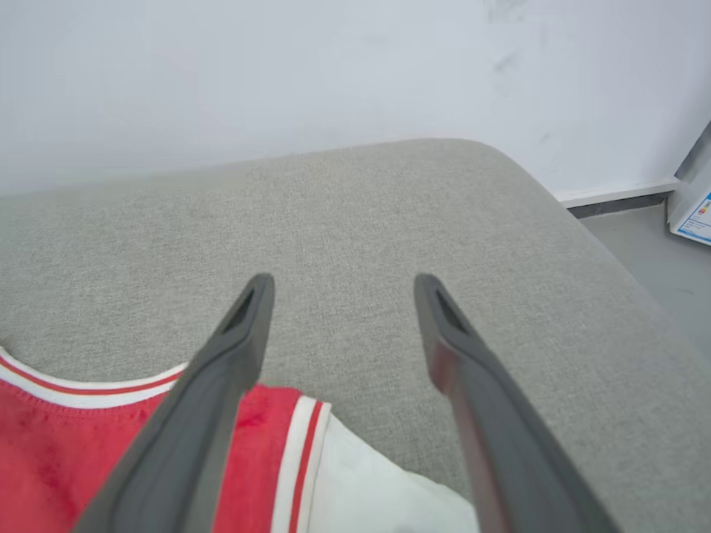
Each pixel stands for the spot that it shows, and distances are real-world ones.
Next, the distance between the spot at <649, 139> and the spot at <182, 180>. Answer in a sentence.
The Euclidean distance from the spot at <649, 139> to the spot at <182, 180> measures 85.8 cm.
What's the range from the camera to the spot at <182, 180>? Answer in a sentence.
The range from the camera to the spot at <182, 180> is 37.7 cm.
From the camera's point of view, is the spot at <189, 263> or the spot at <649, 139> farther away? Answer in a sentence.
Of the spot at <649, 139> and the spot at <189, 263>, the one sitting further away is the spot at <649, 139>.
